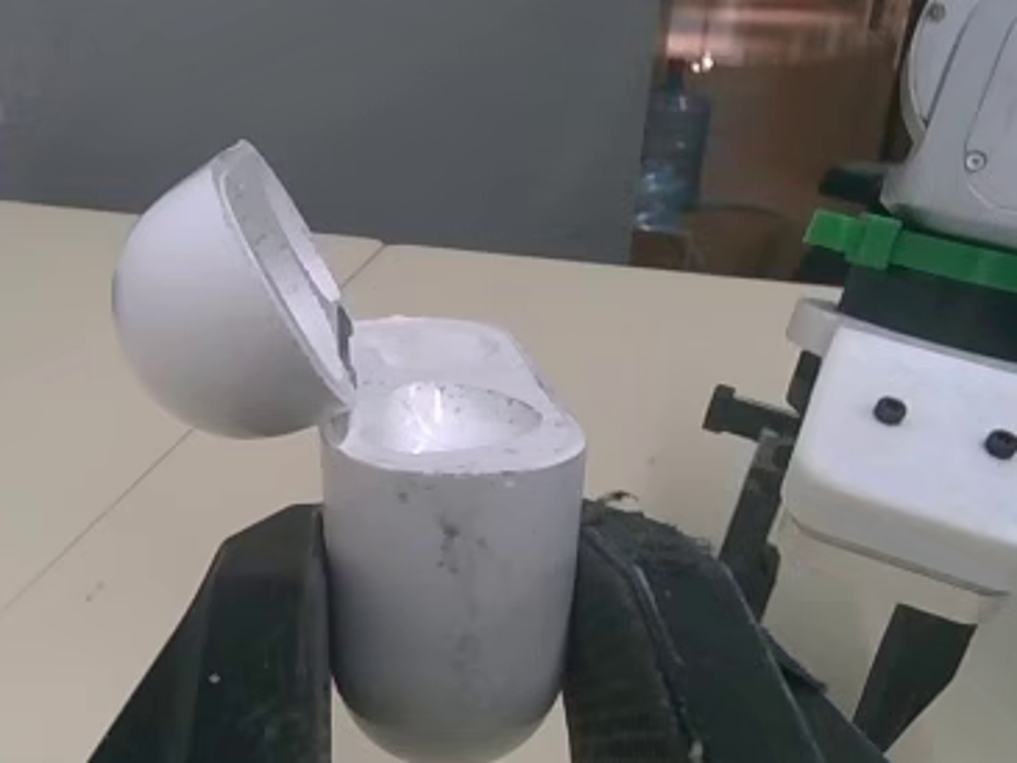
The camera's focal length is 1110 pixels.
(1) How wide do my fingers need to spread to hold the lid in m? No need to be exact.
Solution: 0.02 m
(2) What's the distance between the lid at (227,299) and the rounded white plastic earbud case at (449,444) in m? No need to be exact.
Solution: 0.02 m
